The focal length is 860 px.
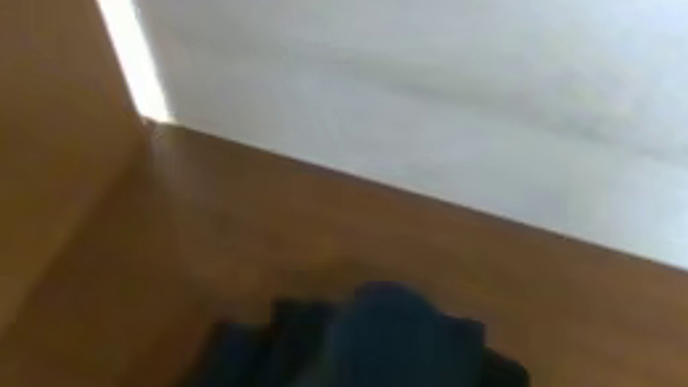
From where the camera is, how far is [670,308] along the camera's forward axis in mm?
670

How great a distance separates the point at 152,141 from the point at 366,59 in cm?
26.6

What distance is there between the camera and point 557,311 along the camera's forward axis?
0.68m

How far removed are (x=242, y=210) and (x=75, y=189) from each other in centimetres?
14.7

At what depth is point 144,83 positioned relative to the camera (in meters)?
0.81

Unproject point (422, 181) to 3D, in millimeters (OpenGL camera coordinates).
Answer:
(68, 8, -754)

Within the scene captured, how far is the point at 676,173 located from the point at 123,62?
47.5 cm

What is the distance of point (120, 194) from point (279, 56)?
0.21 metres

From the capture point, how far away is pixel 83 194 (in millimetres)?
773

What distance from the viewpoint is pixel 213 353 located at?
1.911 feet

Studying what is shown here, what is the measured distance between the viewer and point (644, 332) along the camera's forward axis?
658 millimetres

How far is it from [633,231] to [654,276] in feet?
0.14

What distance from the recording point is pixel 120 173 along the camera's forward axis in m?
0.81

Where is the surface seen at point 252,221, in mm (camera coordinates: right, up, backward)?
(-80, -26, -765)

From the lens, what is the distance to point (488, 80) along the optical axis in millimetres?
637

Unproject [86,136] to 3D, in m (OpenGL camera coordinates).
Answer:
(-0.224, 0.047, -0.761)

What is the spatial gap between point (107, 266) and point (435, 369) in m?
0.32

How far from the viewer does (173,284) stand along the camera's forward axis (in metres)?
0.73
